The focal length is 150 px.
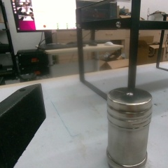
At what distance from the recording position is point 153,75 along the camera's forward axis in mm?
448

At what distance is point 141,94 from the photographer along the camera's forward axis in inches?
5.30

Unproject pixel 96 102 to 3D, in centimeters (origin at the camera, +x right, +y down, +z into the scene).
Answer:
(2.5, 3.7, 30.0)

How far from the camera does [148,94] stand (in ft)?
0.445

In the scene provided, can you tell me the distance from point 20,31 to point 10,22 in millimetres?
1402

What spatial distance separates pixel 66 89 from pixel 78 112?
111 millimetres

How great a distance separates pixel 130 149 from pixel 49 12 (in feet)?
5.417

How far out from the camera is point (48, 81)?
438 millimetres

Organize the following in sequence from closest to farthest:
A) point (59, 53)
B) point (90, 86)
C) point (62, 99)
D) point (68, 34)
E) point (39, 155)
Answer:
point (39, 155)
point (62, 99)
point (90, 86)
point (59, 53)
point (68, 34)

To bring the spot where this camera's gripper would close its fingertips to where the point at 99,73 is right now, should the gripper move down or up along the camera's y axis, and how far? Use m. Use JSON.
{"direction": "up", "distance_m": 0.043}

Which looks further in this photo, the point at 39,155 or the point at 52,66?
the point at 52,66

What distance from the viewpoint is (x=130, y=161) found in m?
0.138

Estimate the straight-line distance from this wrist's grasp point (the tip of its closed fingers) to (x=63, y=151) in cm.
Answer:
11.6

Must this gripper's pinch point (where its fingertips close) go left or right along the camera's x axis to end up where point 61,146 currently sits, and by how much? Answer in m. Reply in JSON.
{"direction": "left", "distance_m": 0.051}

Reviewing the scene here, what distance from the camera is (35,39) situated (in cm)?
291.2

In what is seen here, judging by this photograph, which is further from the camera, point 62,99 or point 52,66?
point 52,66

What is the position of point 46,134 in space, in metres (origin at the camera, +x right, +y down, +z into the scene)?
(-0.052, 0.070, 0.221)

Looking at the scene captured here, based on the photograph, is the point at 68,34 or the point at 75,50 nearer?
the point at 75,50

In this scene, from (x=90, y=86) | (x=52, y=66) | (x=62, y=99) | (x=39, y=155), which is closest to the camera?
(x=39, y=155)

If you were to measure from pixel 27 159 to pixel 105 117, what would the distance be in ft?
0.409

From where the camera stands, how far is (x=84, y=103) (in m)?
0.299

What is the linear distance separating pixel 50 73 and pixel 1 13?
1651 mm

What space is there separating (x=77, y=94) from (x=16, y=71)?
2.539m

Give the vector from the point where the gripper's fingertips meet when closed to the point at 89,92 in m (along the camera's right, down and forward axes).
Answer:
(-0.009, 0.012, 0.237)

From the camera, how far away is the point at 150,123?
22.3 cm

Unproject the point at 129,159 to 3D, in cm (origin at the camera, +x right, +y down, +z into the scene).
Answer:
(4.3, 7.1, 13.8)

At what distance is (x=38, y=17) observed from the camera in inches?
60.26
